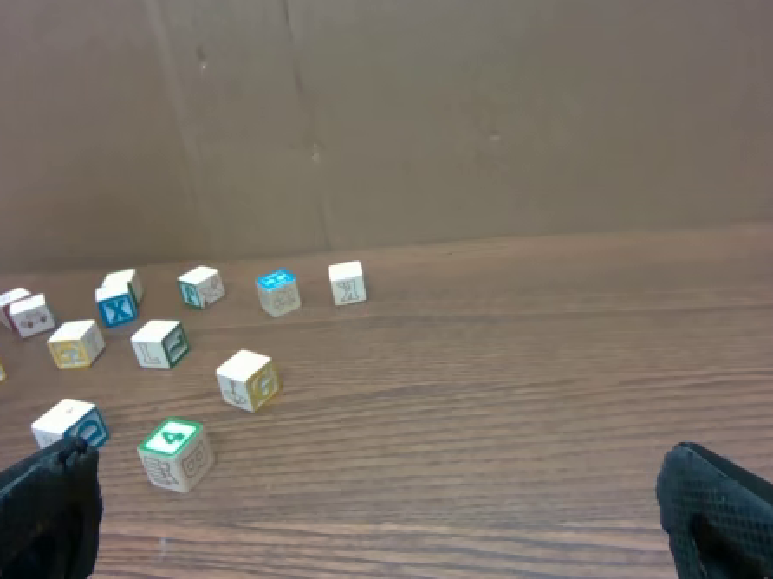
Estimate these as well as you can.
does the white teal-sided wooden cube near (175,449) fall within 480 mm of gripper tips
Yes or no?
yes
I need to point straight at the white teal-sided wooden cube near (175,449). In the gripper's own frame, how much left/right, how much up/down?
left by 130 mm and down by 168 mm
